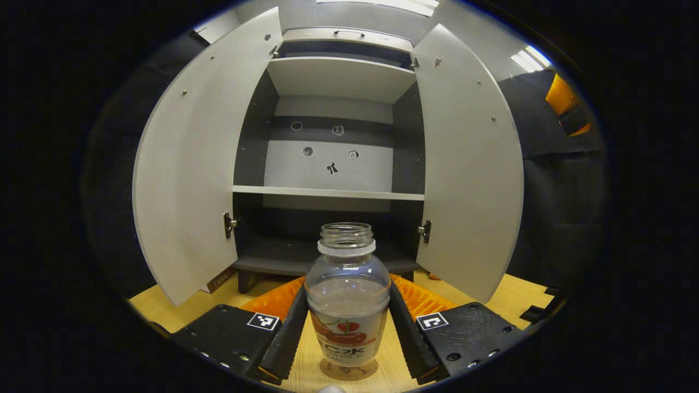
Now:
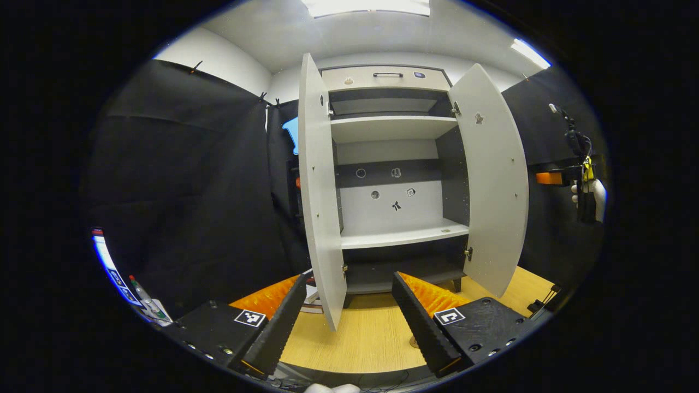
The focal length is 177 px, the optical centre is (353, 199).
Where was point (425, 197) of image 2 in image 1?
[369, 164]
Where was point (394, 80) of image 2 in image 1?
[354, 37]
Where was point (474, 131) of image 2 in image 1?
[432, 77]
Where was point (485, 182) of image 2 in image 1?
[447, 121]
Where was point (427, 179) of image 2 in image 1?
[376, 144]
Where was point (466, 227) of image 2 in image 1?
[419, 194]
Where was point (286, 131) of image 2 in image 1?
hidden
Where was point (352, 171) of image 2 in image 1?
[287, 123]
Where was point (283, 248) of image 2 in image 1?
hidden
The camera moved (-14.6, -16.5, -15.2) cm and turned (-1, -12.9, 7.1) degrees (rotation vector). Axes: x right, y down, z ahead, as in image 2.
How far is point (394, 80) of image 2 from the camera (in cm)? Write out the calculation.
Match in image 1: (354, 37)
Lens distortion: too large to triangulate
Depth by eye: about 47.2 cm
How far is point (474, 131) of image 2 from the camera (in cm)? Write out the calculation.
Match in image 1: (432, 77)
Lens distortion: too large to triangulate
Depth by eye: about 40.2 cm
